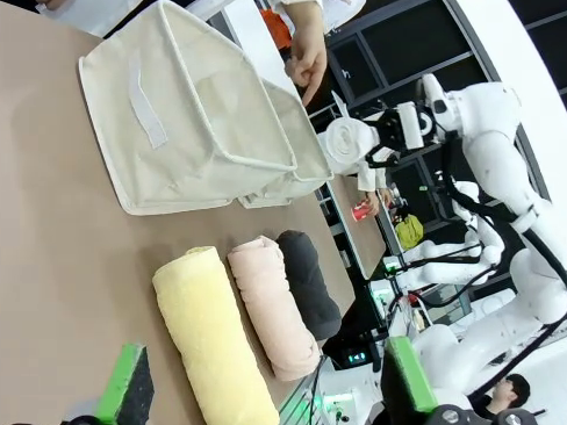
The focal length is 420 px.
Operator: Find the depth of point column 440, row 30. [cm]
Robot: Looks like 428.5 cm.
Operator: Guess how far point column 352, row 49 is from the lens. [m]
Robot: Estimated at 4.675 m.
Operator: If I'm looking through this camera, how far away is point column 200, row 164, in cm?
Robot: It's roughly 42.3 cm from the lens.
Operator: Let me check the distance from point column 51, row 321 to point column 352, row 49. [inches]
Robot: Roughly 193.8 in in a straight line.
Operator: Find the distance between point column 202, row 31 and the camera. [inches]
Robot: Maybe 21.7 in.
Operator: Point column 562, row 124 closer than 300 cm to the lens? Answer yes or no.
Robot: No.
